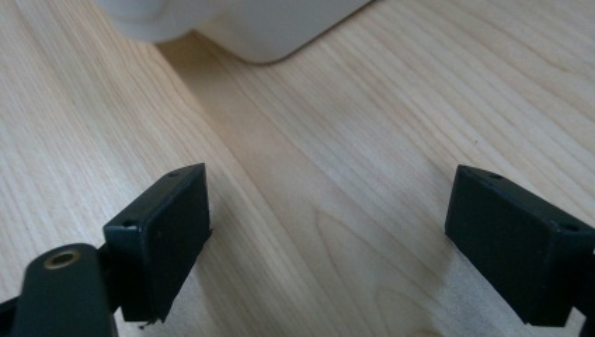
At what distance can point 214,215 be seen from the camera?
10.4 cm

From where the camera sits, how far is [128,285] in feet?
0.201

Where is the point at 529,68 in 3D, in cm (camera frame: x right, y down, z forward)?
(10.3, -4.4, 13.4)

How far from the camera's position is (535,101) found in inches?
4.99

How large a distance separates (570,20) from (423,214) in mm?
131

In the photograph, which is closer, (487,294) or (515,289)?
(515,289)

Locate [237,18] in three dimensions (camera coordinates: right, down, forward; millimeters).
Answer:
(-19, -48, 98)

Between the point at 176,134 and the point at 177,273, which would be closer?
the point at 177,273

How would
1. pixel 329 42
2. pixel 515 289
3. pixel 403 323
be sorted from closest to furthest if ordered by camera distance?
pixel 515 289
pixel 403 323
pixel 329 42

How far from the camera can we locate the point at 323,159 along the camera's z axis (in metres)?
0.114

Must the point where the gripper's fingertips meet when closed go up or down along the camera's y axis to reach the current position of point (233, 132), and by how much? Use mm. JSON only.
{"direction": "up", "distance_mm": 20}

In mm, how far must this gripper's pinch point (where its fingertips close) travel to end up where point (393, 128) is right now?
37

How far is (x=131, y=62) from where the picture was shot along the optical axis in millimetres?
131

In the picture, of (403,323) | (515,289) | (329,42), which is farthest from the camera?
(329,42)

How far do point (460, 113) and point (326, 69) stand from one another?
2.29 inches

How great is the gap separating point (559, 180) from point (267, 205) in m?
0.108

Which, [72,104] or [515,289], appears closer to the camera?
[515,289]

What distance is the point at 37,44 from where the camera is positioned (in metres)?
0.135

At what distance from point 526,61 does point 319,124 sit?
101 millimetres

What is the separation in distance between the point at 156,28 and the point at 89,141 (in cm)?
6.0

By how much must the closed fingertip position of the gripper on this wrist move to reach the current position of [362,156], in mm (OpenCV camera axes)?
(16, -11, 2)

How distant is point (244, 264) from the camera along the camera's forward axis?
98mm

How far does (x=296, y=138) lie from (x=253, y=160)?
0.061ft

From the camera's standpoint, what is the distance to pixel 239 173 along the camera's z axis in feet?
0.363

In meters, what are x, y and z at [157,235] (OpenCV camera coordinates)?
(-0.029, 0.014, 0.063)

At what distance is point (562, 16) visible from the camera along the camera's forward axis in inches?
5.84

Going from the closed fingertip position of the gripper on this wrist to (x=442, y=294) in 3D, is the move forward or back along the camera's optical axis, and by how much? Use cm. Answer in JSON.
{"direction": "back", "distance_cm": 1.7}
